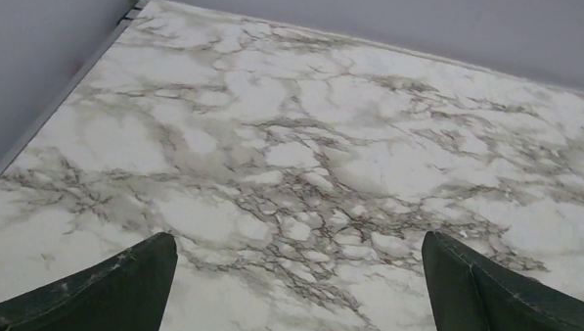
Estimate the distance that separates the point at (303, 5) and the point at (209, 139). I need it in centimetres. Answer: 28 cm
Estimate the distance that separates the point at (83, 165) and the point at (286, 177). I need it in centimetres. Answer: 20 cm
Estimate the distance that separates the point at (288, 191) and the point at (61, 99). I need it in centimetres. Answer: 28 cm
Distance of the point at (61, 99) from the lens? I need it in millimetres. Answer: 504 mm
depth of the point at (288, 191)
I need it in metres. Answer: 0.44 m
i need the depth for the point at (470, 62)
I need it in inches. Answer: 25 in
